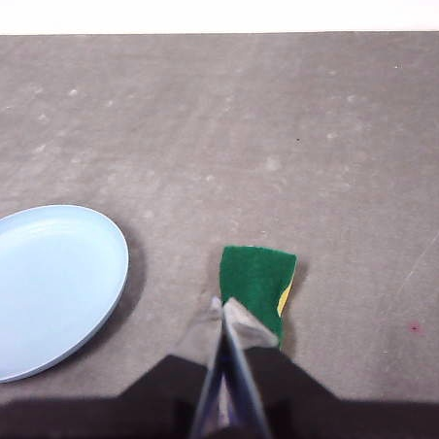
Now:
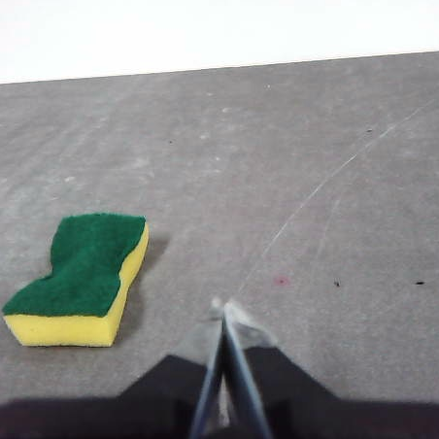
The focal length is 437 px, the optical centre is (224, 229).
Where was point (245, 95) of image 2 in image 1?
[370, 78]
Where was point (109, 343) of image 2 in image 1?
hidden
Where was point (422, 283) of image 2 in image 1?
out of view
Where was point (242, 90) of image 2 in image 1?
[367, 70]
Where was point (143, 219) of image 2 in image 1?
[294, 257]
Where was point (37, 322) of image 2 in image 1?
hidden
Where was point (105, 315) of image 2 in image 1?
hidden
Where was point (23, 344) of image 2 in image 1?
hidden
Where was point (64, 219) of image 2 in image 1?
[226, 248]
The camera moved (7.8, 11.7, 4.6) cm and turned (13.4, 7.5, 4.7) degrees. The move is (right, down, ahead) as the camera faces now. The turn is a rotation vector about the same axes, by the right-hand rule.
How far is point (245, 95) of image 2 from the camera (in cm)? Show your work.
Match in image 1: (370, 78)
Lens distortion: small
Without the rotation = (370, 78) rotated by (-13.4, -7.5, -4.7) degrees = (295, 181)
Disparity in y = 181 − 95 = 86 px
Pixels from centre = 181 − 229 = -48 px
Depth = (focal length × move down − pixels from centre × move ahead) / disparity = (437 × 11.7 − (-48) × 4.6) / 86 = (5112.9 − (-220.8)) / 86 = 5333.7 / 86 = 62.0 cm
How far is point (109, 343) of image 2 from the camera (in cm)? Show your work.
Match in image 1: hidden, so can't triangulate
Depth by eye ≈ 26.8 cm
